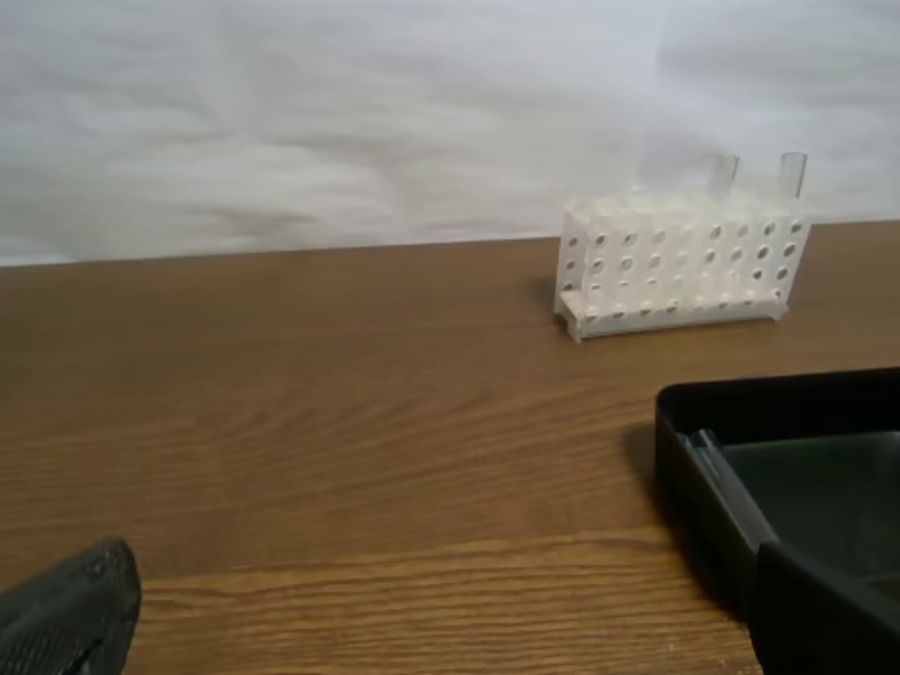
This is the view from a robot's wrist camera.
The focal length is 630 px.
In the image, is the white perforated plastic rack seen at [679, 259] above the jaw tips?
yes

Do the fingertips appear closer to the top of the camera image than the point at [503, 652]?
yes

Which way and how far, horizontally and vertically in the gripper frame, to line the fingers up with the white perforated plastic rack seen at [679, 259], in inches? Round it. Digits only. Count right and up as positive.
[6, -3]

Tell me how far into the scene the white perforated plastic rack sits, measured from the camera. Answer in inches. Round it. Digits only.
18

